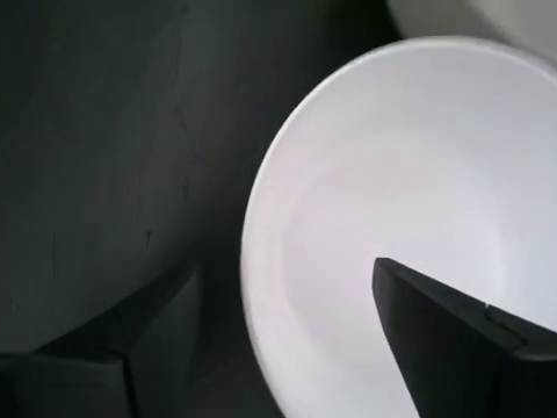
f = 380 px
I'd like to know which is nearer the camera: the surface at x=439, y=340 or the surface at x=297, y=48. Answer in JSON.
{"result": "surface at x=439, y=340"}
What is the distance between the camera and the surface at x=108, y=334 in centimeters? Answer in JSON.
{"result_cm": 6.1}
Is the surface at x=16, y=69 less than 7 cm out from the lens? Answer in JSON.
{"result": false}
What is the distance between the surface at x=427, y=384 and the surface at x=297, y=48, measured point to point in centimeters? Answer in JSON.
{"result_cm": 17.0}
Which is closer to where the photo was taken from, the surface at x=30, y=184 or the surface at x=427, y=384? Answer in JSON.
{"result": "surface at x=427, y=384"}
